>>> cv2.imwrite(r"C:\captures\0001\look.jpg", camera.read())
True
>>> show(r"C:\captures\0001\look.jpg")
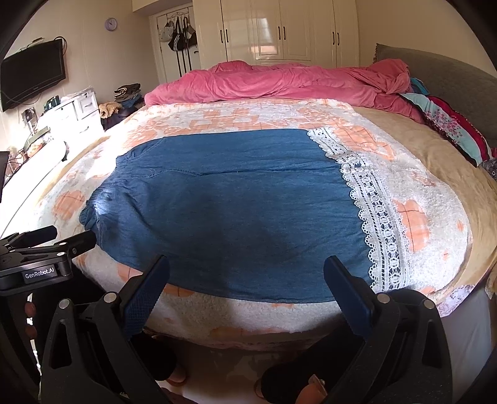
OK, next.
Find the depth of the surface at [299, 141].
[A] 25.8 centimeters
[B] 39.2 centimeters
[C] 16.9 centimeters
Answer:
B
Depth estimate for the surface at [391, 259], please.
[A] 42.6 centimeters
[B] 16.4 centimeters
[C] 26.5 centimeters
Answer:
B
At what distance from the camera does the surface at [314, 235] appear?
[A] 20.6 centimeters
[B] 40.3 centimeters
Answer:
A
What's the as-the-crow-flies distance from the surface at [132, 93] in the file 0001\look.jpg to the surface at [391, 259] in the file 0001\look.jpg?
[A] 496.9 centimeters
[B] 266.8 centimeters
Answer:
B
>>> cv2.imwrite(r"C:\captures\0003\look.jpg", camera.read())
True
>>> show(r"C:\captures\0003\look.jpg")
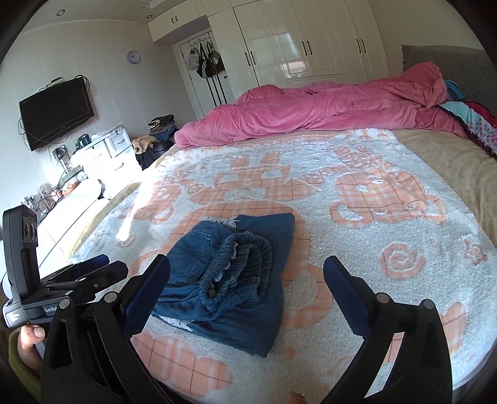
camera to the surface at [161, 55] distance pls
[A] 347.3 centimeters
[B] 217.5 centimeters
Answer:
B
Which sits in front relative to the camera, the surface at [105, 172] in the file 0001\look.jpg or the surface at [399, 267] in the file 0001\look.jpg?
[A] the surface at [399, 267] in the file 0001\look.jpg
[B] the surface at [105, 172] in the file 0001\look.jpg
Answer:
A
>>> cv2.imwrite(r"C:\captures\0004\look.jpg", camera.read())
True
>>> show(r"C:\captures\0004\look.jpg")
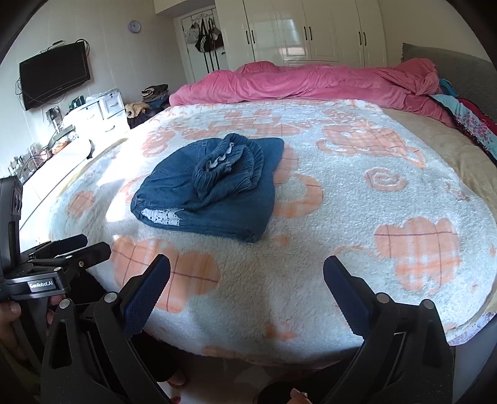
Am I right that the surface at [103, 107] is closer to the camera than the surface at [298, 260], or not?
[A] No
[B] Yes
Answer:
A
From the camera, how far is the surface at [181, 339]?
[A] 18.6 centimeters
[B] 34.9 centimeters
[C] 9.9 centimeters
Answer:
A
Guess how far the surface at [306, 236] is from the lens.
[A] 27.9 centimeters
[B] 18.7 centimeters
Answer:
B
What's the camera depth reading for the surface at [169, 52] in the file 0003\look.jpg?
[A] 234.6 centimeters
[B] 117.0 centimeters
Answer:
A
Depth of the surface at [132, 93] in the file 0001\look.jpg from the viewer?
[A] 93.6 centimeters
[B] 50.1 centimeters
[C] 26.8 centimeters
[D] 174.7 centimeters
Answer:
D
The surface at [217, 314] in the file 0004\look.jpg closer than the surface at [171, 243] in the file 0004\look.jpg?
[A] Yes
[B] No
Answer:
A
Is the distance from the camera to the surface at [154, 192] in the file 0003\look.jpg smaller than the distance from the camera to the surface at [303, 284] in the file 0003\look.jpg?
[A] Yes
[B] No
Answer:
B
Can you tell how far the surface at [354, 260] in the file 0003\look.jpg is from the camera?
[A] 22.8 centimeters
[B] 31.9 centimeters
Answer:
A
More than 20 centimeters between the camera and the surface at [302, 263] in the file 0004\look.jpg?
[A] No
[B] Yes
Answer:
A
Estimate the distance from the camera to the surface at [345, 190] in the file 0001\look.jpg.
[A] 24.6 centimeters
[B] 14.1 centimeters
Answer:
A
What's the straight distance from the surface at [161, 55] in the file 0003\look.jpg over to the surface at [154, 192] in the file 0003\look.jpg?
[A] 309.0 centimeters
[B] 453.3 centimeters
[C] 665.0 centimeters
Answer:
A
